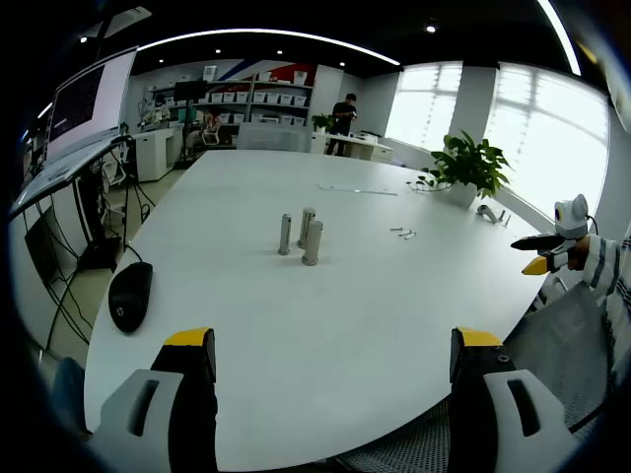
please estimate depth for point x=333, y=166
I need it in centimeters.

Around 73 centimeters.

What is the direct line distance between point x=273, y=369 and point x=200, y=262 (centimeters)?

Around 18 centimeters.

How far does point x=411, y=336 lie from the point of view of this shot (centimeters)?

Around 22 centimeters.

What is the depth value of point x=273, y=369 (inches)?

Around 7 inches.

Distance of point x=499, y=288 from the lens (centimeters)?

Around 30 centimeters.

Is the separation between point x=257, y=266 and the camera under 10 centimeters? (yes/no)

No.

